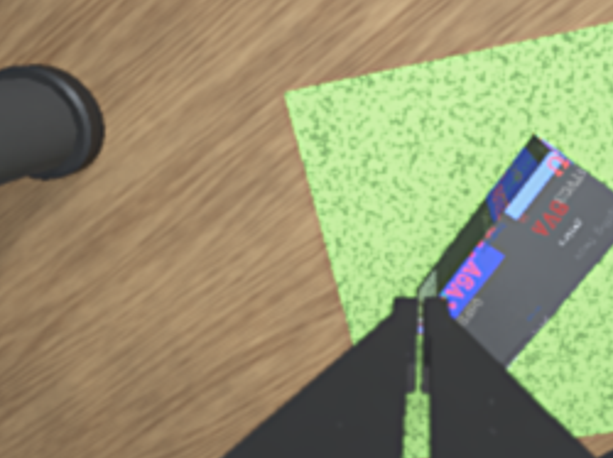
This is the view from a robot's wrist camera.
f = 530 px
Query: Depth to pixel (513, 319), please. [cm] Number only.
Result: 36.2
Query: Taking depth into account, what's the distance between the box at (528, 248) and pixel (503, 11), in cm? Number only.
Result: 17.6
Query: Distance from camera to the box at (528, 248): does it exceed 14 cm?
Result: yes
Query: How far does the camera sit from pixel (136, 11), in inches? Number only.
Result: 17.0
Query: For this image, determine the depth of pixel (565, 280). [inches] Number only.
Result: 13.5
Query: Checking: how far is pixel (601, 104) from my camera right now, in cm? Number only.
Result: 36.2
